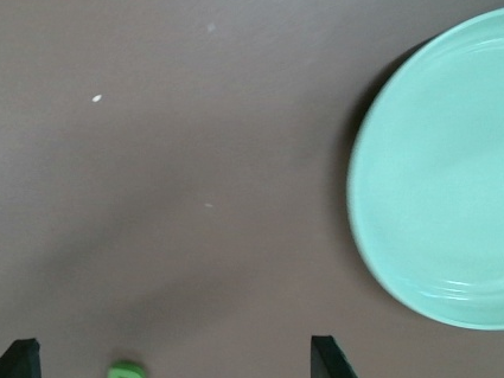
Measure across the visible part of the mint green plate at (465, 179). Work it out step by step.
Actual size ≈ 18.9 cm
Opposite edges: (464, 23), (464, 326)
Size in the image = 326 − 23 = 303 px
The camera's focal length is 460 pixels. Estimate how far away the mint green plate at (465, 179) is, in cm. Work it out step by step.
Distance = focal length × actual size ÷ size in the image = 460 × 18.9 ÷ 303 = 28.7 cm
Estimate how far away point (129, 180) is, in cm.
29.7
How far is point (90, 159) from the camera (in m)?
0.293
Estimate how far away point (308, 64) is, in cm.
28.0
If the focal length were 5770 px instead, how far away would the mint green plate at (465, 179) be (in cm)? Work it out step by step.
Distance = focal length × actual size ÷ size in the image = 5770 × 18.9 ÷ 303 = 359.9 cm
